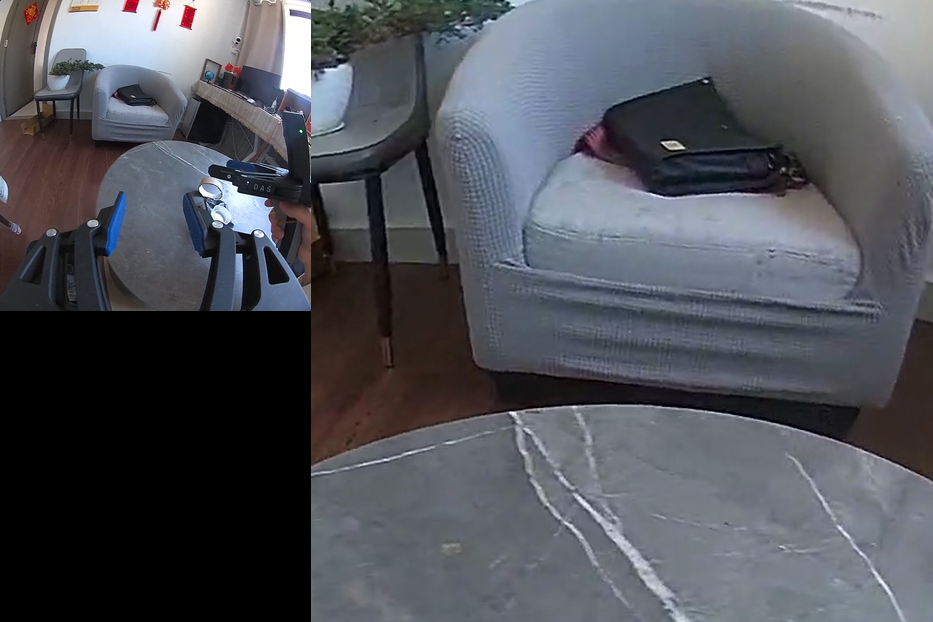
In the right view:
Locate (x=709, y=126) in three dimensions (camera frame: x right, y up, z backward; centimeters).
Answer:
(16.9, 33.0, -124.8)

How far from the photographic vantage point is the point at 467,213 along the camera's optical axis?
985mm

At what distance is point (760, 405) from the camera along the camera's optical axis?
4.142 feet

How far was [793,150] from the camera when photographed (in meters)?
1.190

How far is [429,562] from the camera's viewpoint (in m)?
0.252

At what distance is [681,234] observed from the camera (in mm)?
987

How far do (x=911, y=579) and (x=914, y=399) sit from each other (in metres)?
1.169

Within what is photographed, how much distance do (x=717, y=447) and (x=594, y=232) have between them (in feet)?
2.272

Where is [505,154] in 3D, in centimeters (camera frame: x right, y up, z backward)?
(-14.5, 21.5, -95.1)

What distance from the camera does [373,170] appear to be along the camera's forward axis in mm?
1172

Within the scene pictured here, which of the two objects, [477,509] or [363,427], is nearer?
[477,509]

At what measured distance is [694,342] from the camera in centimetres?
104.3

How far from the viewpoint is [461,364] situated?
1.338m

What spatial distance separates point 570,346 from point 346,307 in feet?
2.382

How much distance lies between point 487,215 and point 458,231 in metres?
0.067

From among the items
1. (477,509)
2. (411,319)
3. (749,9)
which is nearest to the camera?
(477,509)

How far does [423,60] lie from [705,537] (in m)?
1.344

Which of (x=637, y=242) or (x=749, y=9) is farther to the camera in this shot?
(x=749, y=9)

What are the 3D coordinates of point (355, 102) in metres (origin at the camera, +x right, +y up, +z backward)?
(-0.523, 0.466, -1.408)

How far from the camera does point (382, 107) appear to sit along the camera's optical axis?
1.406 meters

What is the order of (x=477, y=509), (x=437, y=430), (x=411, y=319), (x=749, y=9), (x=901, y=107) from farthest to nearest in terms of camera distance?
1. (x=411, y=319)
2. (x=749, y=9)
3. (x=901, y=107)
4. (x=437, y=430)
5. (x=477, y=509)

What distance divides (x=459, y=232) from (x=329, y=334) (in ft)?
2.002

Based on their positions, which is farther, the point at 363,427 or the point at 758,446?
the point at 363,427
